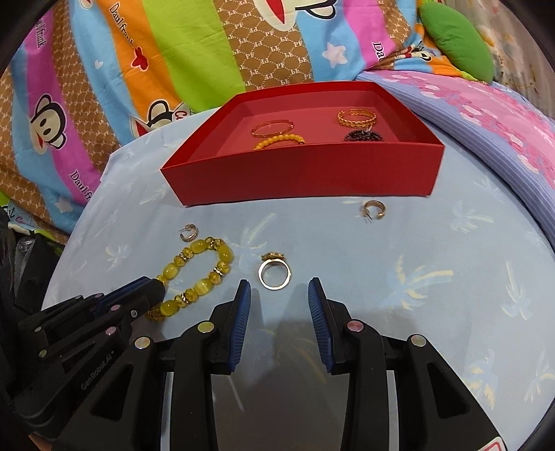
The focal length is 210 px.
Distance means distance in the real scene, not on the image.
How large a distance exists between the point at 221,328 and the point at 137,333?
4.09 inches

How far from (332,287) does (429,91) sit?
0.385 metres

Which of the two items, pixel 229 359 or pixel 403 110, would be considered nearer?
pixel 229 359

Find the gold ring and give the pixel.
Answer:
[274,274]

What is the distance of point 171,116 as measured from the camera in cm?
39.0

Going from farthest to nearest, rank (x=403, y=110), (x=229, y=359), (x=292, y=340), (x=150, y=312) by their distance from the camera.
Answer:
(x=403, y=110)
(x=150, y=312)
(x=292, y=340)
(x=229, y=359)

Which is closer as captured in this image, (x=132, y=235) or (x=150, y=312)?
(x=150, y=312)

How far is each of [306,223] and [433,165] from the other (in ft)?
0.366

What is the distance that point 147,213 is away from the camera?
8.82 inches

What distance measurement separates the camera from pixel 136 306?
0.365ft

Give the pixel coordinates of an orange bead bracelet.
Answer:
(278, 138)

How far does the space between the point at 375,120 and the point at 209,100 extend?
13.10 inches

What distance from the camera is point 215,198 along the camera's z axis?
19.3 cm

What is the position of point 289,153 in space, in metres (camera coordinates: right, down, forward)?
(0.008, -0.056, 0.144)

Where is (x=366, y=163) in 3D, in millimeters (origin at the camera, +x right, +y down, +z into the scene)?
(63, -50, 140)

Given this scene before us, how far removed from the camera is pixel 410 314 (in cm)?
10.1

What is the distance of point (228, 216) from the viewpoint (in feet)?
0.605

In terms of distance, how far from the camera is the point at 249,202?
0.620 ft

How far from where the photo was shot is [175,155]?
0.189 meters

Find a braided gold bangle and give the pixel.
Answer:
(357, 117)
